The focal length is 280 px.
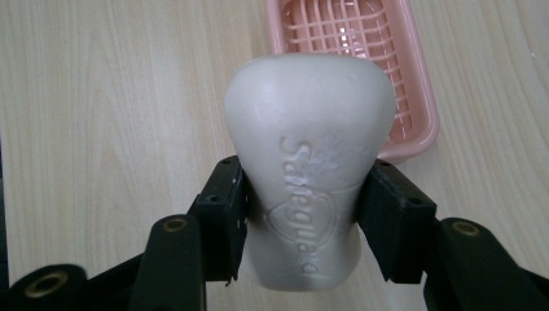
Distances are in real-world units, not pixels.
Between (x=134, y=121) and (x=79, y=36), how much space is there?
0.076 m

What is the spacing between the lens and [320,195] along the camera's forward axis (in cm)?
7.8

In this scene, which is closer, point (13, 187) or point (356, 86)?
point (356, 86)

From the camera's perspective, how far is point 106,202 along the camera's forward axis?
0.593 ft

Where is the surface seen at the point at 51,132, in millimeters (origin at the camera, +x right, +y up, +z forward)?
(-150, 15, 188)

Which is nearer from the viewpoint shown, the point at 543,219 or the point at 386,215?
the point at 386,215

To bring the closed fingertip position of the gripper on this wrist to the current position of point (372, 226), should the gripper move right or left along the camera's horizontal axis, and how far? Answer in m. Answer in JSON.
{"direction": "right", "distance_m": 0.020}

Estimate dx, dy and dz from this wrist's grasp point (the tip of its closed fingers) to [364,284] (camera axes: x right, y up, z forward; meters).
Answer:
(0.047, -0.074, 0.062)

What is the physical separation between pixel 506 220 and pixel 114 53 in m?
0.286

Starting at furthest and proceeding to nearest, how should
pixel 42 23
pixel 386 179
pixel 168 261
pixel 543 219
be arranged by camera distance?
pixel 42 23 > pixel 543 219 > pixel 386 179 > pixel 168 261

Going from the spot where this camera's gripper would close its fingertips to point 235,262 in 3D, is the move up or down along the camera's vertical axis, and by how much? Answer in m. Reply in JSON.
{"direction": "down", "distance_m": 0.022}

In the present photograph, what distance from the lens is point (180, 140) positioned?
18.6 centimetres

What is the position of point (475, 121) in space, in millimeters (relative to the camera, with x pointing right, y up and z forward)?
(137, 23, 189)

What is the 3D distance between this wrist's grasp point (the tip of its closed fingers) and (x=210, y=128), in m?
0.094

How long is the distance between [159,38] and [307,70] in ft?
0.540

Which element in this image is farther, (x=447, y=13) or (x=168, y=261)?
(x=447, y=13)

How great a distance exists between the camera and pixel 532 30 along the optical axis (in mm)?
199

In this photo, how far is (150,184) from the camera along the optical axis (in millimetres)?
182

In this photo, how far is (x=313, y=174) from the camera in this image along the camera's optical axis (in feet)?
0.246

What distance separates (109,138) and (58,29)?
91 mm

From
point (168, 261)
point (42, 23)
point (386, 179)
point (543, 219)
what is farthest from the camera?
point (42, 23)

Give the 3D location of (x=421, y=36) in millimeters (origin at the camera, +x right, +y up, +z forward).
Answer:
(104, 84, 198)

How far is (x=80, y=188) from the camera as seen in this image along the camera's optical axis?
0.598 feet

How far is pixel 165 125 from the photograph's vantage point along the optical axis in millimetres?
188

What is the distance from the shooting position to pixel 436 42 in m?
0.197

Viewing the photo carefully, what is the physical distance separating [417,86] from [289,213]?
0.124m

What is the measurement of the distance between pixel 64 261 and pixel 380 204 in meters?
0.196
